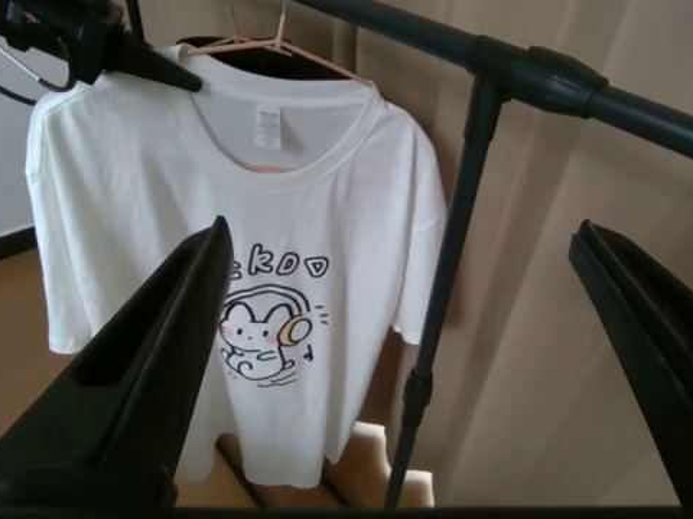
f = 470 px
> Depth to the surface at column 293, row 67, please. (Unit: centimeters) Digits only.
58.5
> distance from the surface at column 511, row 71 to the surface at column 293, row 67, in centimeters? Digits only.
36.9
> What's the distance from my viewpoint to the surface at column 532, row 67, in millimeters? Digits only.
270
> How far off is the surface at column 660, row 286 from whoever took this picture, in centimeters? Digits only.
11.3
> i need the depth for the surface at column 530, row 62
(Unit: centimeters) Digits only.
27.1
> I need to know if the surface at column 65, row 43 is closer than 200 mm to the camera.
no
